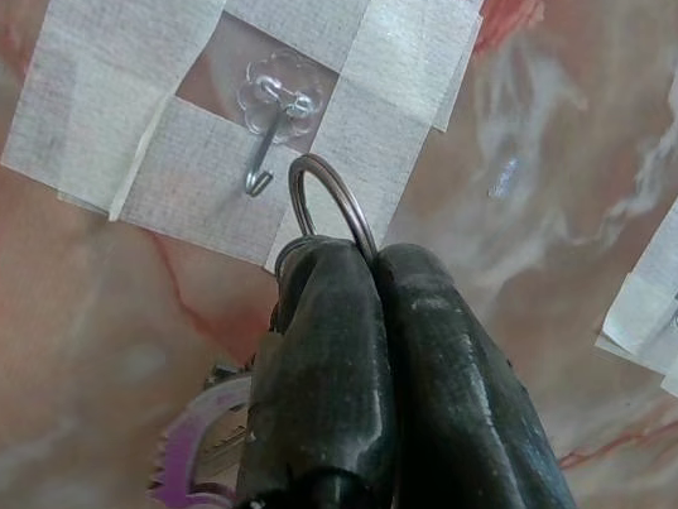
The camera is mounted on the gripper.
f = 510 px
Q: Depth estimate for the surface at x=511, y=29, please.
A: 15.4 centimetres.
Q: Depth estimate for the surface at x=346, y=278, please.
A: 7.2 centimetres.
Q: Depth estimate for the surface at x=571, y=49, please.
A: 16.7 centimetres.
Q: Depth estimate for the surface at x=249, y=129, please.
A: 13.1 centimetres.
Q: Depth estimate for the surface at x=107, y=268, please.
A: 12.9 centimetres.
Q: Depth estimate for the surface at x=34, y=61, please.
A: 10.7 centimetres.
